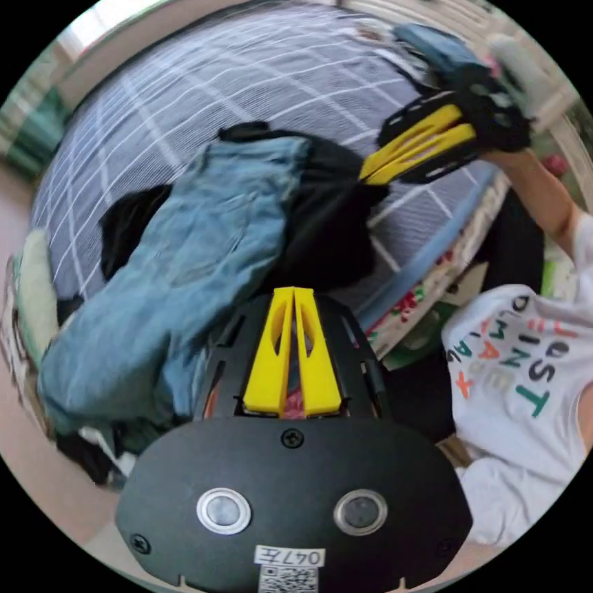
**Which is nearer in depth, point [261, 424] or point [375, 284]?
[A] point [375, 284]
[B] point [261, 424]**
B

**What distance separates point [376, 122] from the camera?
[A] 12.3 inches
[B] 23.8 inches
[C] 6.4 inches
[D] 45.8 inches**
A

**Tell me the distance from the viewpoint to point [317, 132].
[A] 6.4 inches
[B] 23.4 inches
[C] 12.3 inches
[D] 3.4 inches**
C

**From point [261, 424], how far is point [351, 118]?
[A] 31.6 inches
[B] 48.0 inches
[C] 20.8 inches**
C

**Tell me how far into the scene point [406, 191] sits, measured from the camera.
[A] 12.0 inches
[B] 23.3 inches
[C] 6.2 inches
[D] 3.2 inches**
A

